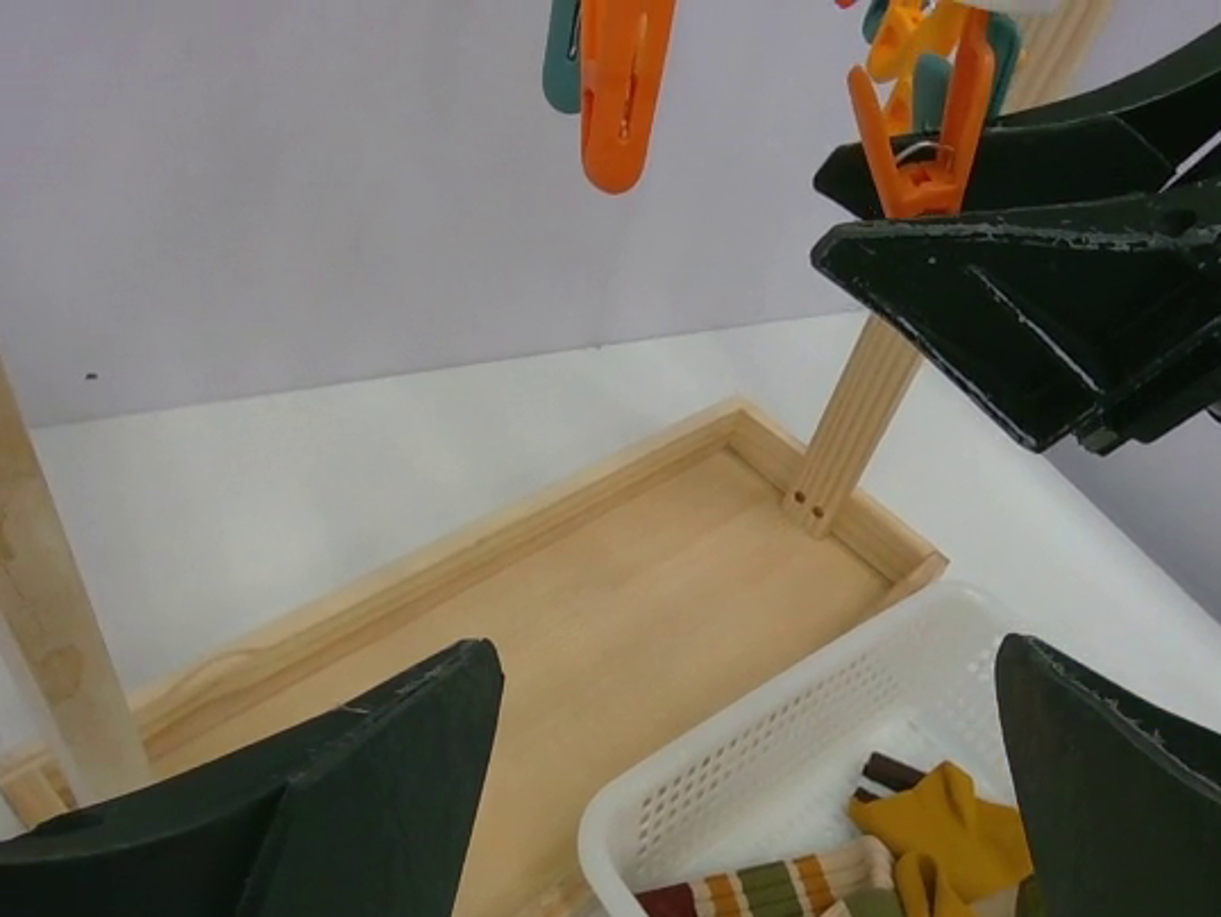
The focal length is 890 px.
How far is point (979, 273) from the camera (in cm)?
21.1
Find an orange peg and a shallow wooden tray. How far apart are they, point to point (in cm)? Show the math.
Orange peg: pixel (622, 32), depth: about 19.9 cm
Shallow wooden tray: pixel (652, 589), depth: about 66.6 cm
Difference in the image plane: about 15.3 cm
Depth difference = 66.6 - 19.9 = 46.7 cm
Distance = sqrt(difference in the image plane^2 + depth difference^2) = sqrt(15.3^2 + 46.7^2) = 49.1 cm
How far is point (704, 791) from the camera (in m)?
0.501
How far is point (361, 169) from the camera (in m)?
0.605
